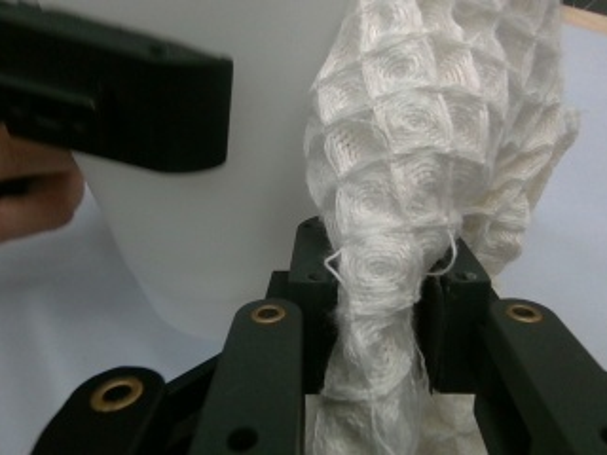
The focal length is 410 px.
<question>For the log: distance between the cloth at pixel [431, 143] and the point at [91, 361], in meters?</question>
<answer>0.174 meters</answer>
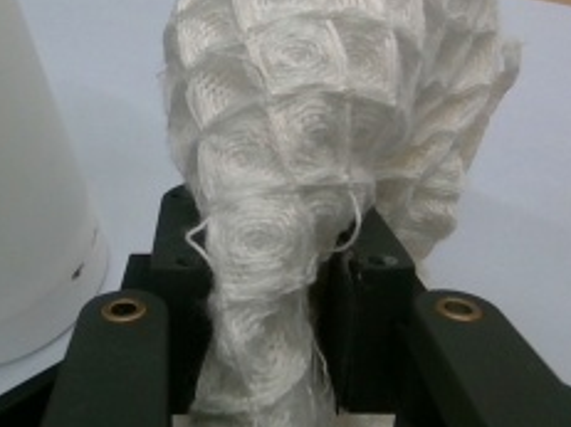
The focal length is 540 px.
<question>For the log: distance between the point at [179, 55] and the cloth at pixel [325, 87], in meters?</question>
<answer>0.023 meters</answer>
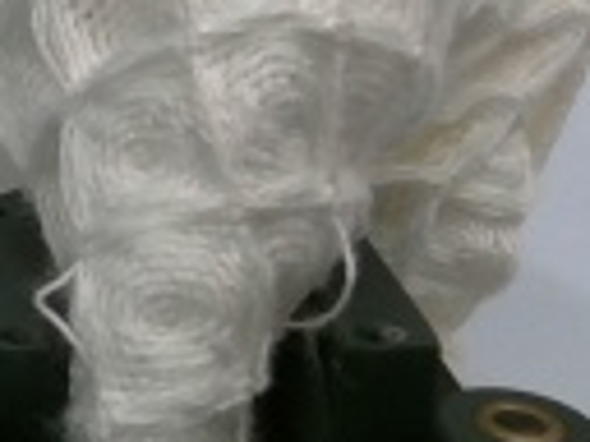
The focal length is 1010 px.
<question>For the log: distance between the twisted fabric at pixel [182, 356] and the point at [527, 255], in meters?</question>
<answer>0.193 meters</answer>
